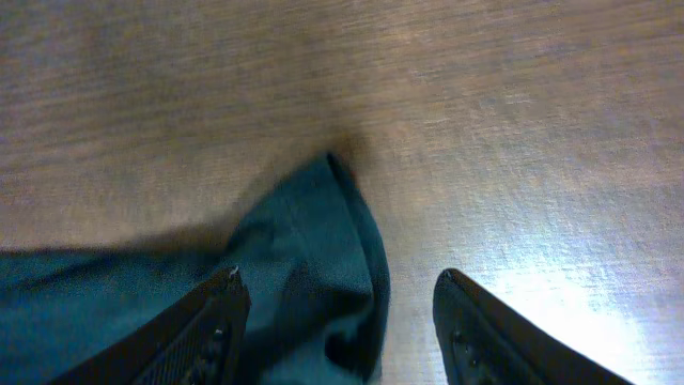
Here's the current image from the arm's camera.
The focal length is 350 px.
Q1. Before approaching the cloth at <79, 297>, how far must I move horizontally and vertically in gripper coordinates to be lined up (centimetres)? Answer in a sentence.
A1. To center the cloth at <79, 297> on the tool axis, the gripper moves 12 centimetres left and 4 centimetres down.

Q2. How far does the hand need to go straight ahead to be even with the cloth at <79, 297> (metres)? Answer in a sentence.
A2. To be level with the cloth at <79, 297>, the gripper must still advance 0.05 metres.

